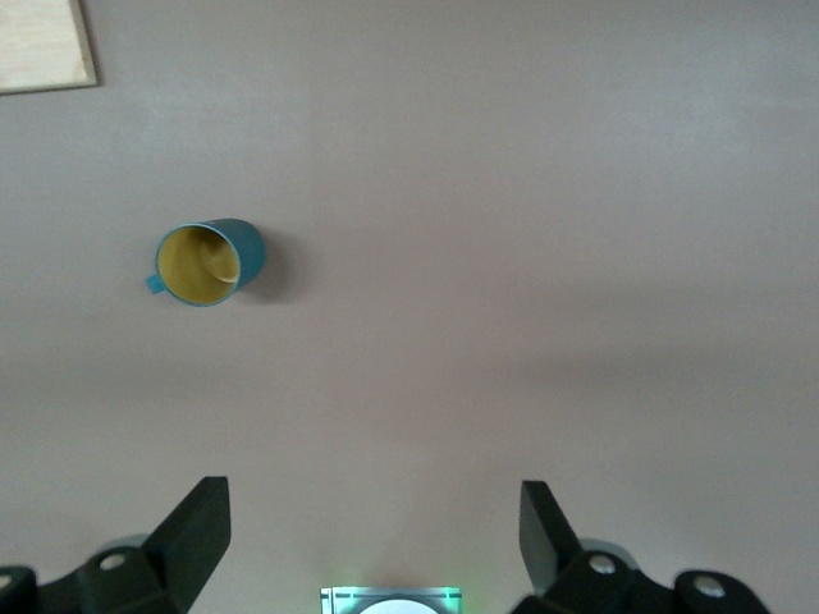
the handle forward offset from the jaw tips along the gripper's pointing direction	13.4 in
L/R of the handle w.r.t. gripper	left
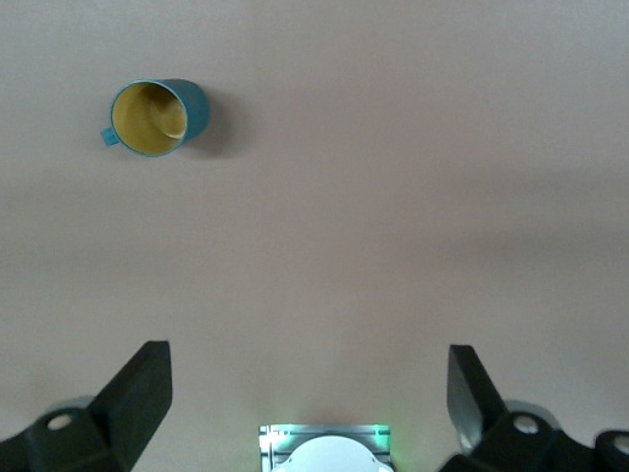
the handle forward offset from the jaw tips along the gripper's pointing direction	14.5 in
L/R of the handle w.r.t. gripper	left
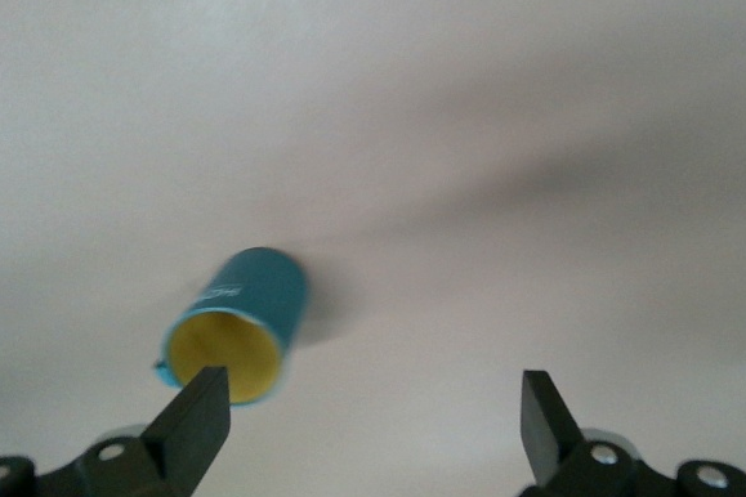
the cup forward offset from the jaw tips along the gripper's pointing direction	5.9 in
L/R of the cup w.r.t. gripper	left
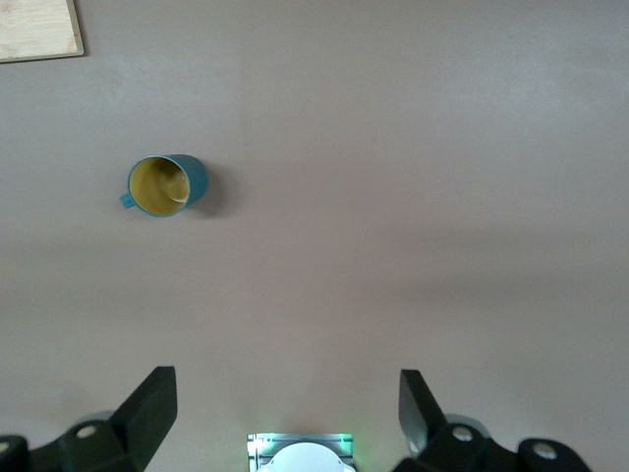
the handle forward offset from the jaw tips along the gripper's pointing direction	14.3 in
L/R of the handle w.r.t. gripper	left
